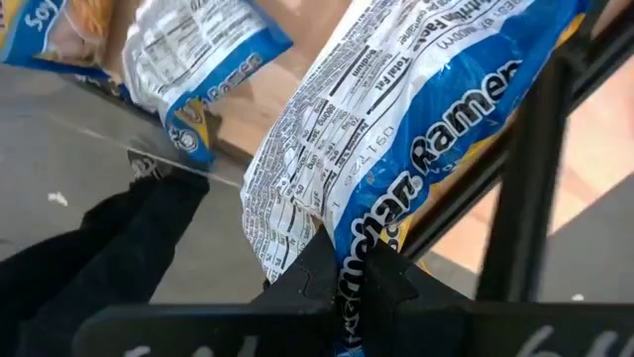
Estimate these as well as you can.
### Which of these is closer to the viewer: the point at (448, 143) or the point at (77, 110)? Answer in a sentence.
Pretty sure it's the point at (448, 143).

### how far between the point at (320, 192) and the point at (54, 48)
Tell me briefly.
approx 229 mm

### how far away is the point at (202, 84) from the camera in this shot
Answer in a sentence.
I'd estimate 200 mm.

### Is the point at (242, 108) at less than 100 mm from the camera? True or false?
False.

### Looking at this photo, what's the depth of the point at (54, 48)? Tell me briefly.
210 mm, roughly.

